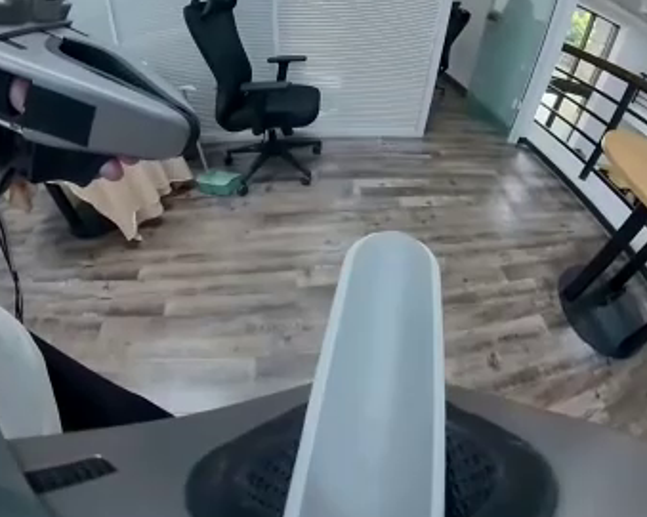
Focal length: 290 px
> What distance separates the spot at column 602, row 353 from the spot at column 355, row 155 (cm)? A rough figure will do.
approx 188 centimeters
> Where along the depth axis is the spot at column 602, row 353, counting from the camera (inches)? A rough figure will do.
Approximately 36 inches.
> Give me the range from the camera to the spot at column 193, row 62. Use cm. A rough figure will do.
166 centimeters from the camera.
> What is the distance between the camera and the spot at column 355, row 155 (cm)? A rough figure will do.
Around 195 centimeters.
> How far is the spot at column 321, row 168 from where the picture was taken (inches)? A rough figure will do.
The camera is 73 inches from the spot at column 321, row 168.
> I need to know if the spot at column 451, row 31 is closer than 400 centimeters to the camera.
Yes.
